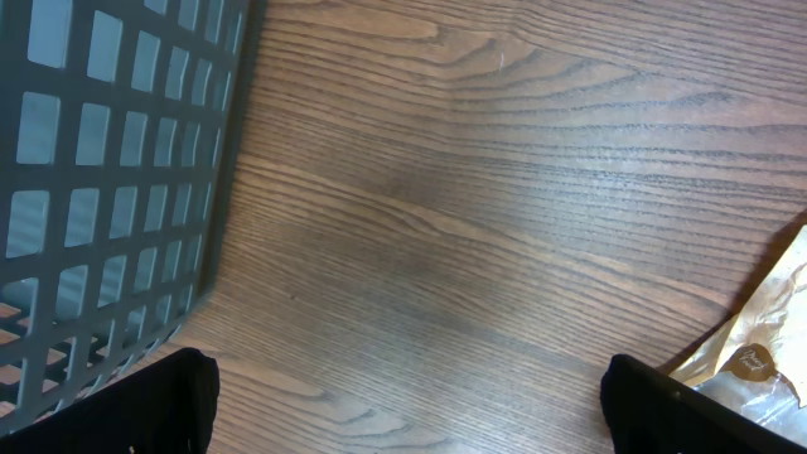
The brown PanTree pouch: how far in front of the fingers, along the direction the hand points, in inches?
4.3

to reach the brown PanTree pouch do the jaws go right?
yes

